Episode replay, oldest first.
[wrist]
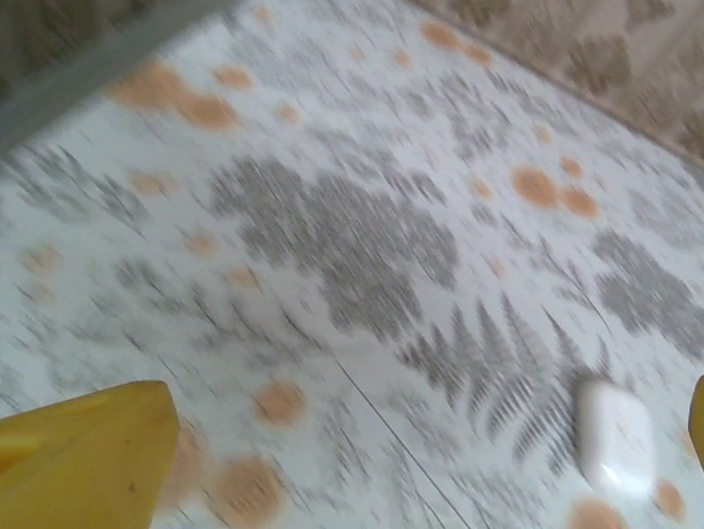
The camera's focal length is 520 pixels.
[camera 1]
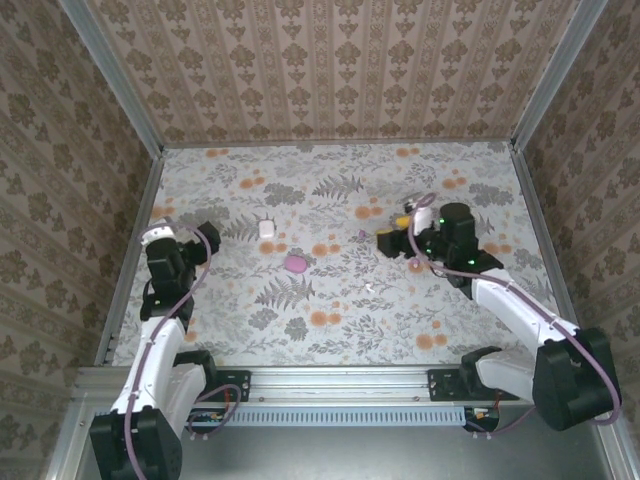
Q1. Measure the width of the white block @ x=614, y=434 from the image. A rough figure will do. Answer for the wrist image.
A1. about 4 cm

